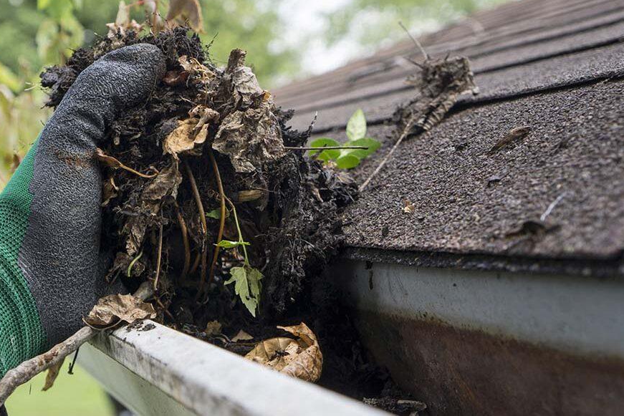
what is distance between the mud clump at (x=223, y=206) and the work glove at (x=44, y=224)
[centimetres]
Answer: Between the mud clump at (x=223, y=206) and the work glove at (x=44, y=224), the distance is 9.7 centimetres.
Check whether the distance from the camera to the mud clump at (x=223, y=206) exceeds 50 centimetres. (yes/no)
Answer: No
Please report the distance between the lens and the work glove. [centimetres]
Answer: Along the camera's viewing axis, the work glove is 40.2 centimetres out.
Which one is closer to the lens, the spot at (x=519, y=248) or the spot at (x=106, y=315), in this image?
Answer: Depth-wise, of the spot at (x=519, y=248) and the spot at (x=106, y=315), the nearer is the spot at (x=519, y=248).
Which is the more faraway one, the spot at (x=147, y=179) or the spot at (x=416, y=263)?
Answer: When the spot at (x=147, y=179) and the spot at (x=416, y=263) are compared by camera distance, the farther is the spot at (x=147, y=179).
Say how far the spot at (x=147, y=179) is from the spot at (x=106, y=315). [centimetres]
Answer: As the crow flies, the spot at (x=147, y=179) to the spot at (x=106, y=315) is 7.5 centimetres.
